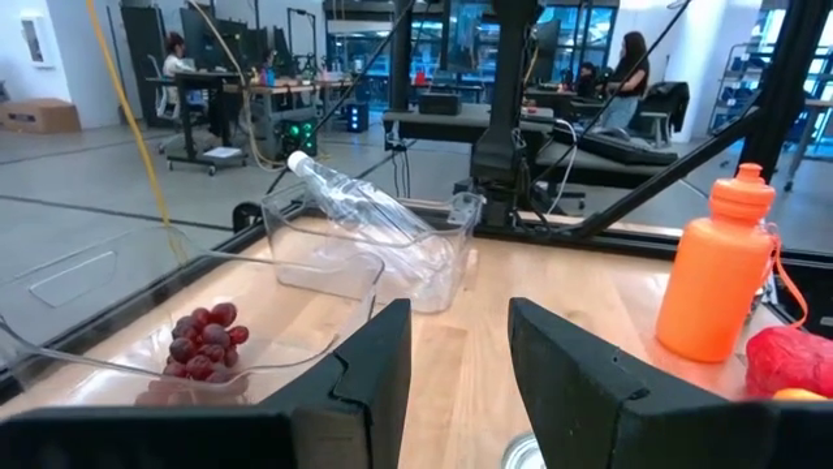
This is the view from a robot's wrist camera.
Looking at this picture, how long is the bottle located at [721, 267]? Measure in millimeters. around 186 millimeters
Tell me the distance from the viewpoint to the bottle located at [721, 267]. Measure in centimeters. Somewhere near 38.8 centimeters.
